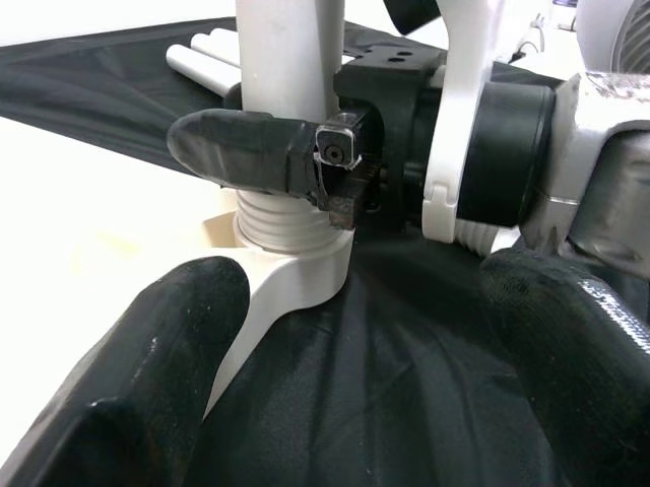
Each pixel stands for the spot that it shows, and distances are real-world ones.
Measure how far the spot at (x=403, y=111) and the spot at (x=590, y=118) are from each other.
roughly 0.04 m
The spot at (x=590, y=118) closer than the spot at (x=496, y=223)?
yes
Judge whether the spot at (x=451, y=182) lies more than 0.08 m away from the camera.
yes
Depth to the spot at (x=403, y=111), please.
roughly 0.11 m
Please report the distance between the lens and the spot at (x=337, y=190).
roughly 0.11 m
Depth of the spot at (x=285, y=376) from the viewer?
roughly 0.15 m
What's the depth of the spot at (x=476, y=64) in this frame?
roughly 0.09 m
